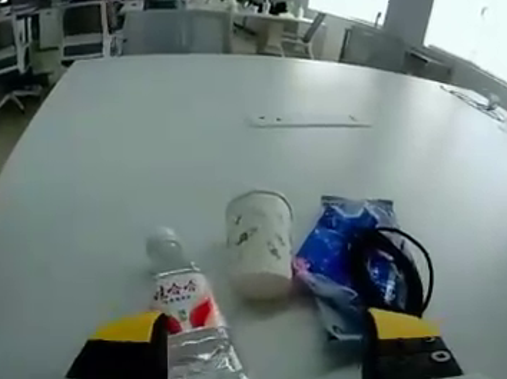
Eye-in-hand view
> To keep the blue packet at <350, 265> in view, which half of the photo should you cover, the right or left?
left
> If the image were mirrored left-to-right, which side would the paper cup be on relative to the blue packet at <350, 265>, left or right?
right
